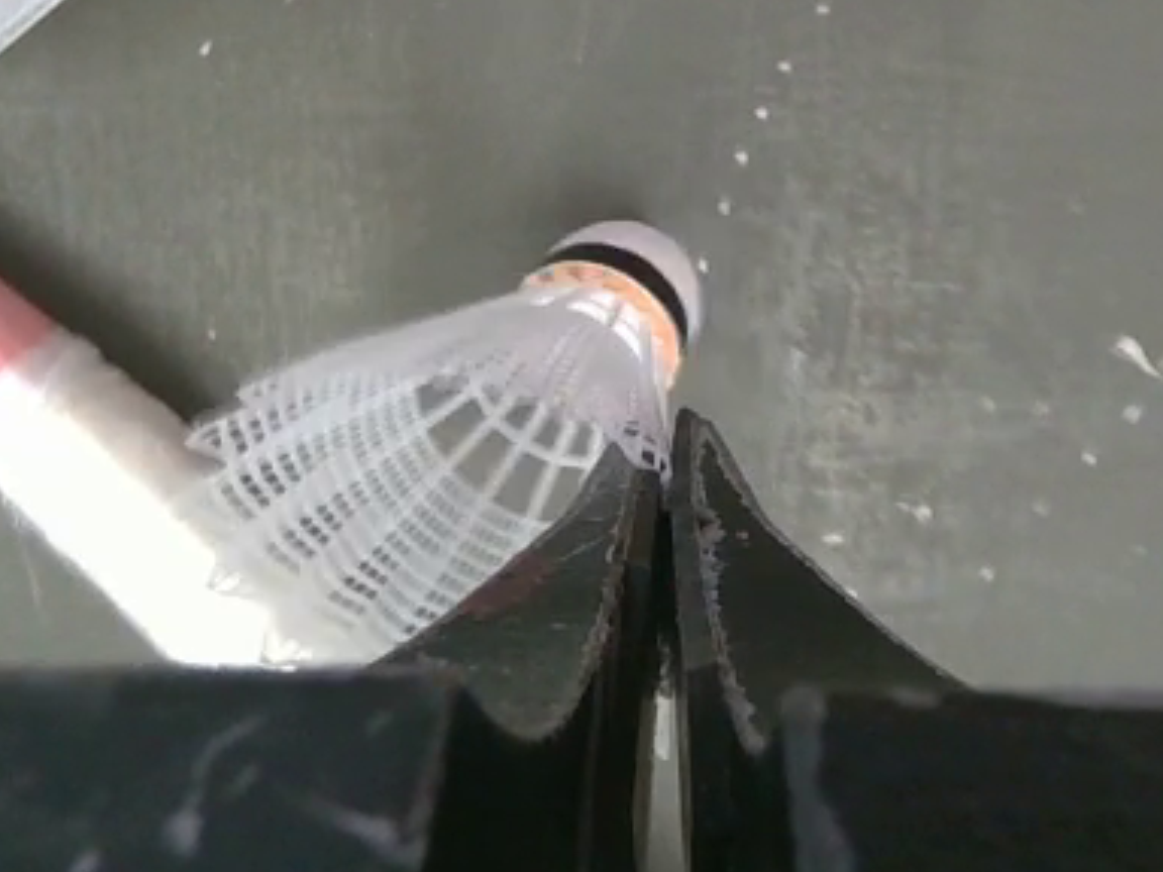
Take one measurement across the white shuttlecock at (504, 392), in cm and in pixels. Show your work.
Actual size ≈ 8.8 cm
Endpoints: (235, 575), (692, 266)
Size in pixels = √((692 - 235)² + (575 - 266)²) = 552 px
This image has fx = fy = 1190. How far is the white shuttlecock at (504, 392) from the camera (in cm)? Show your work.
Depth = focal length × actual size / size in pixels = 1190 × 8.8 / 552 = 19.0 cm
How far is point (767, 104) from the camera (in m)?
0.205
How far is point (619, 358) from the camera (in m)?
0.179
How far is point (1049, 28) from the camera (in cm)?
20.8
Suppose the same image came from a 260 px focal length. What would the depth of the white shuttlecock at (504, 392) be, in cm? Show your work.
Depth = focal length × actual size / size in pixels = 260 × 8.8 / 552 = 4.1 cm
